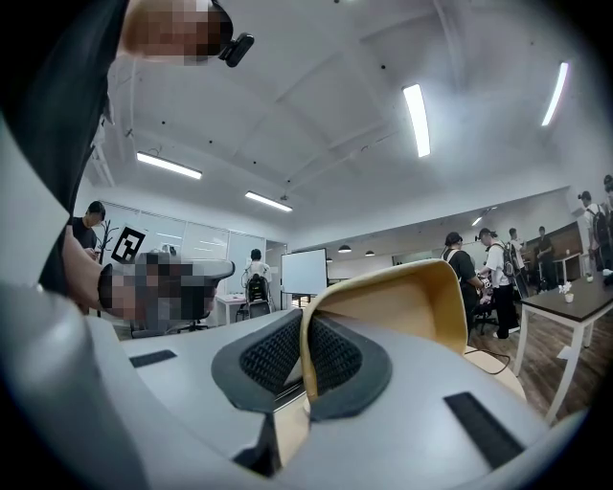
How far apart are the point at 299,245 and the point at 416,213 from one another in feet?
11.523

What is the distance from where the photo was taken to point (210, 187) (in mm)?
3492

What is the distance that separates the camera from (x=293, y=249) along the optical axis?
5.017 m

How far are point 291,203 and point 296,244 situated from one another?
1.407 meters

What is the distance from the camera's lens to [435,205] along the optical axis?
98.09 inches

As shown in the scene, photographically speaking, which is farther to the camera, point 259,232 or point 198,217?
point 259,232

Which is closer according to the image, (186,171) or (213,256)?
(186,171)

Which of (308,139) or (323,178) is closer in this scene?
(308,139)

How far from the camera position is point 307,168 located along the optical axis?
3437mm

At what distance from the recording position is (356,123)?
2.172 metres

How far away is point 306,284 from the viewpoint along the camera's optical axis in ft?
9.587

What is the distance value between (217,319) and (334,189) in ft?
15.792

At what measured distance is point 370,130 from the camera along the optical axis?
2.252 meters

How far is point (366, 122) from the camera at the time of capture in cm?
210.4

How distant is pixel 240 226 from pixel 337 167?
313.6 cm

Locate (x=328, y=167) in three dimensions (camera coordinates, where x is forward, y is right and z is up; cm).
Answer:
(241.4, 37.1, 136.0)

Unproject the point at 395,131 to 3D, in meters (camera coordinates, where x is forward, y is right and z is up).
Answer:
(2.143, 1.700, 2.157)
